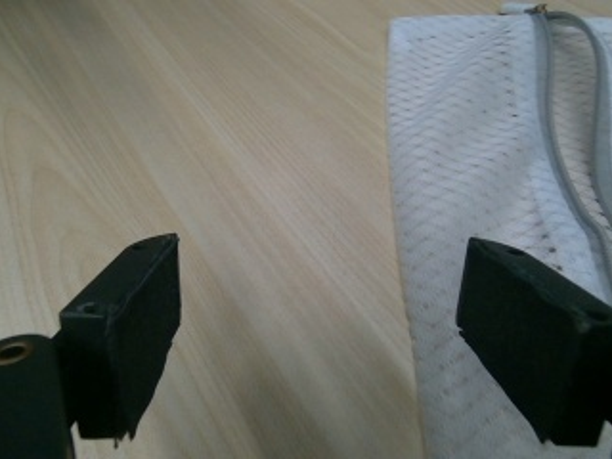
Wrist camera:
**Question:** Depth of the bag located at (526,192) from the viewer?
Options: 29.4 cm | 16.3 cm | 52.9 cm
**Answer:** 16.3 cm

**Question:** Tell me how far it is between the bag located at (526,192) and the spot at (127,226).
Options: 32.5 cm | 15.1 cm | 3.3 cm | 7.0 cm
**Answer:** 15.1 cm

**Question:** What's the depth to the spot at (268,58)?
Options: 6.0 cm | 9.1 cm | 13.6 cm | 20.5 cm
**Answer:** 20.5 cm

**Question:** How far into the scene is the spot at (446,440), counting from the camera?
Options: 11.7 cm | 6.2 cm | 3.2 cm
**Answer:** 11.7 cm

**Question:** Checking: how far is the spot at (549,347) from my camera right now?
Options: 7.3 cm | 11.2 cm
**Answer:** 7.3 cm

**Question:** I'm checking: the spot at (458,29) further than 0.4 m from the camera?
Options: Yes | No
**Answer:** No

